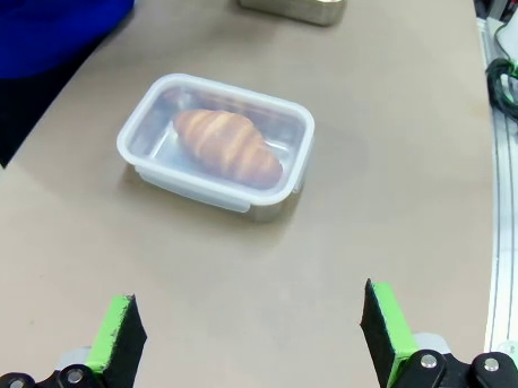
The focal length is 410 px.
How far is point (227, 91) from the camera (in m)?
0.461
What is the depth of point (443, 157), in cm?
48.7
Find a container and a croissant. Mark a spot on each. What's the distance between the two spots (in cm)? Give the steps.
Container: at (150, 145), depth ≈ 46.4 cm
Croissant: at (222, 139), depth ≈ 43.7 cm
Gap in the image plane ≈ 8.4 cm
Depth gap = 46.4 - 43.7 = 2.7 cm
Straight-line distance = √(gap in the image plane² + depth gap²) = √(8.4² + 2.7²) = 8.8 cm
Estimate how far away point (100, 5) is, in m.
0.549
